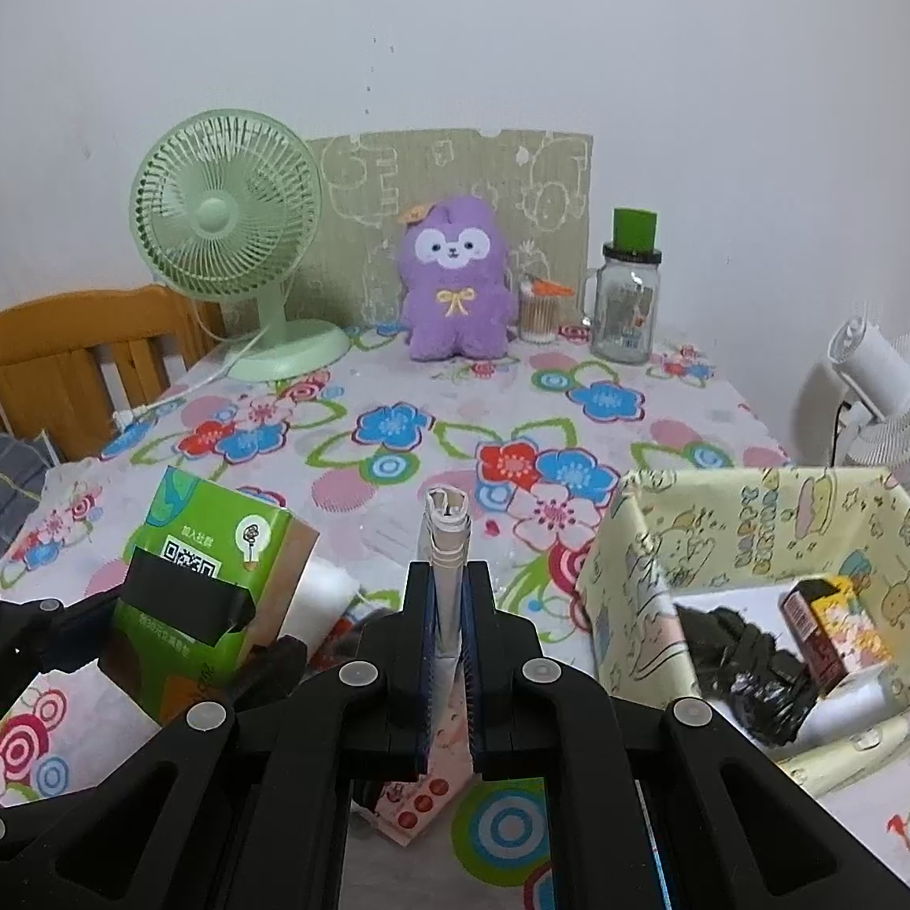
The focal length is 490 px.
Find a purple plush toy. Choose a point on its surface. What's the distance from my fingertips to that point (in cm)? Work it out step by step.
Where the fingertips would meet: pixel (448, 588), depth: about 12.9 cm
Purple plush toy: pixel (456, 286), depth: about 54.3 cm
Forward = object depth - fingertip depth = 54.3 - 12.9 = 41.4 cm
Right of the fingertips: about 1.3 cm
Down from the fingertips: about -23.3 cm
Distance = sqrt(forward^2 + right^2 + down^2) = sqrt(41.4^2 + 1.3^2 + (-23.3)^2) = 47.5 cm
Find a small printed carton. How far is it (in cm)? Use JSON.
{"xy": [834, 636], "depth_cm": 18.8}
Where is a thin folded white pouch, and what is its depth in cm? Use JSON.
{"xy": [446, 545], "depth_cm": 11.6}
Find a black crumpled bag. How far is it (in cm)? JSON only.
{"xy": [740, 664], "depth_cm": 18.0}
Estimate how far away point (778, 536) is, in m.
0.228
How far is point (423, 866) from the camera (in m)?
0.153
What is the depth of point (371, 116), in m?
0.533
